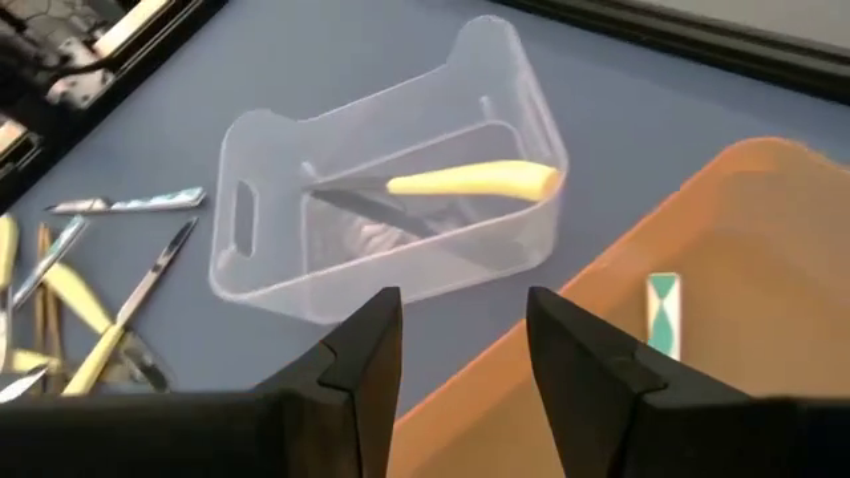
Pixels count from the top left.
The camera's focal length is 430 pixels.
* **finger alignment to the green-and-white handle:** Right by 0.109 m, then down by 0.056 m.
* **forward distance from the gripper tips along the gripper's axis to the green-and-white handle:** 0.092 m.
